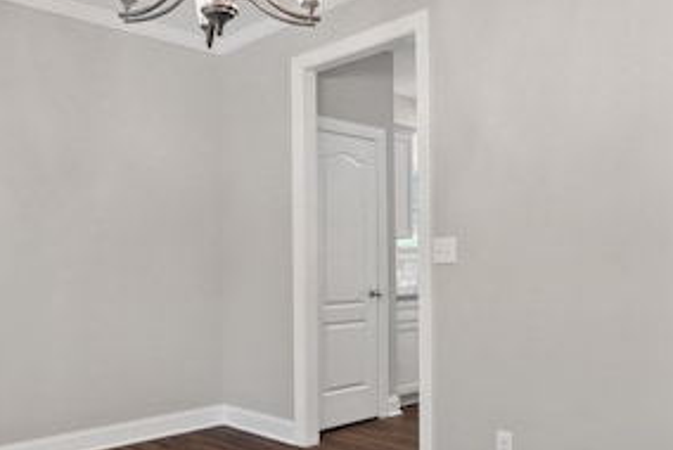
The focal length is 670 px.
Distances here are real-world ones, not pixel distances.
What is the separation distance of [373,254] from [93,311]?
2.04 metres

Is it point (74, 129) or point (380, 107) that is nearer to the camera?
point (74, 129)

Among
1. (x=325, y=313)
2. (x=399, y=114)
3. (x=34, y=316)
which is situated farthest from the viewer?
(x=399, y=114)

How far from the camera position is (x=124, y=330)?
427cm

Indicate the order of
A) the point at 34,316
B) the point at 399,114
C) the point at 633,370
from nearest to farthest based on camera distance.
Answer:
the point at 633,370 → the point at 34,316 → the point at 399,114

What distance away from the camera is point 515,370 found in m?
3.23

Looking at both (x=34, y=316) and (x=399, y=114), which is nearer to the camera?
(x=34, y=316)

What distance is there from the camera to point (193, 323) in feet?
15.3

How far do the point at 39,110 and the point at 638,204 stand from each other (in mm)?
3277

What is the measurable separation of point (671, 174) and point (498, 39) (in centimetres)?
105

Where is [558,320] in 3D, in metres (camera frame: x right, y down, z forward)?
(0.99, 0.45, 3.11)

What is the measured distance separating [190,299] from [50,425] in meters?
1.27

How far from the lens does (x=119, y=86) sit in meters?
4.37

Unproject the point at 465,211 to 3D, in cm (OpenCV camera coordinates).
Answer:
(64, -5, 346)

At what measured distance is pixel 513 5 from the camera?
3.35m

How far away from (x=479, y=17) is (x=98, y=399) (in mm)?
3149

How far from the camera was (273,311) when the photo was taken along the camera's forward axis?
14.7ft

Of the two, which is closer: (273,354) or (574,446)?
(574,446)

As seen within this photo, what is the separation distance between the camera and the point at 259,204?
4624 millimetres

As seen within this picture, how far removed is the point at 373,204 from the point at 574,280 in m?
2.17

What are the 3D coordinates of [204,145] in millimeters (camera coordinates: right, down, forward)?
(-974, -563, 4847)

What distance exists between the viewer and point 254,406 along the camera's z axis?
457 cm

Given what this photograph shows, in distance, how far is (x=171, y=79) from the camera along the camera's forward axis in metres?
4.68
